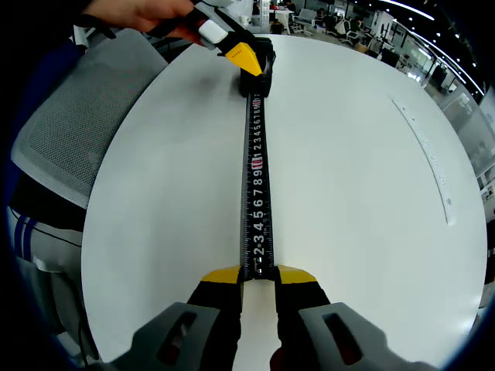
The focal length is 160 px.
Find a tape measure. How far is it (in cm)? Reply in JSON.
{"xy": [257, 233], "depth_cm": 12.3}
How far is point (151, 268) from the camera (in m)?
0.126
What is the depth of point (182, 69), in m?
0.285
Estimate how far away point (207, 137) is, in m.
0.185
